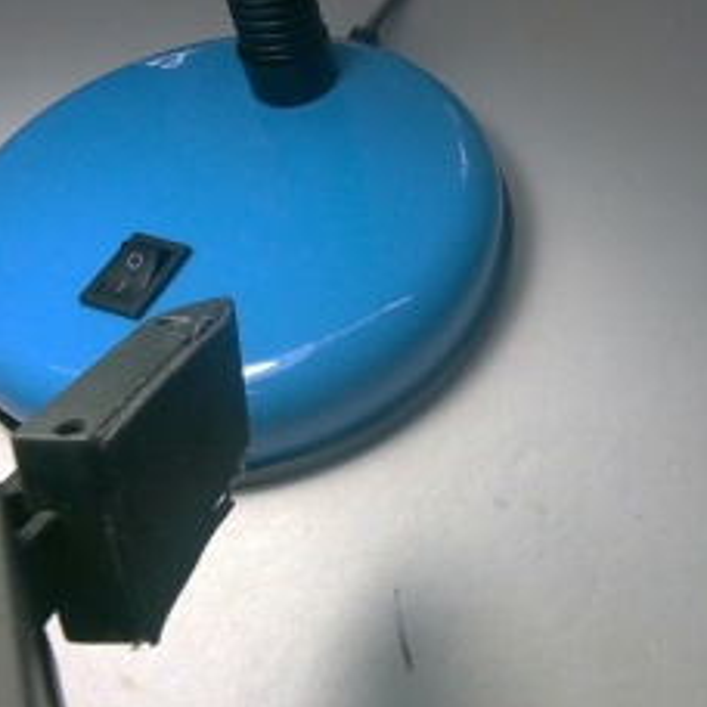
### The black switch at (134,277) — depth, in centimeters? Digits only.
14.3

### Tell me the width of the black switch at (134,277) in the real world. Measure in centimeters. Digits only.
2.0

